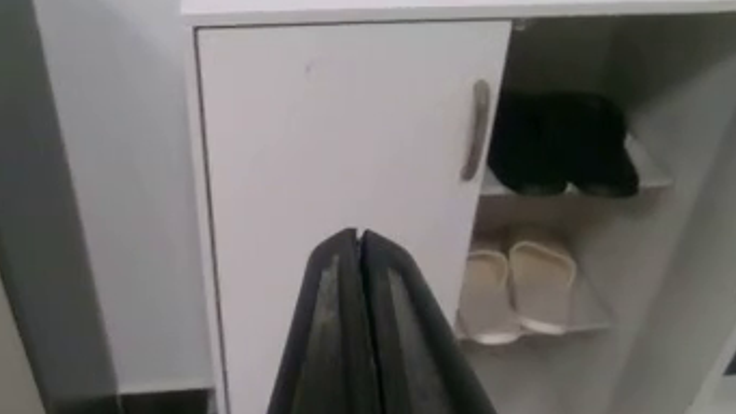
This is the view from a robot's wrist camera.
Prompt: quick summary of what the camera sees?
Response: A closed gripper points at a white cabinet with one door shut and open shelves on the right holding a black pair and a pale pair of footwear.

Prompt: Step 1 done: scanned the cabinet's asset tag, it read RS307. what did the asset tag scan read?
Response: RS307

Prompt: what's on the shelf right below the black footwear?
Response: A pair of pale slippers

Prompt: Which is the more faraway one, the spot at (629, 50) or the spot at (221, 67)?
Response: spot at (629, 50)

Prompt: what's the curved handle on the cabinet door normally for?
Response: It's for pulling the door open or pushing it closed.

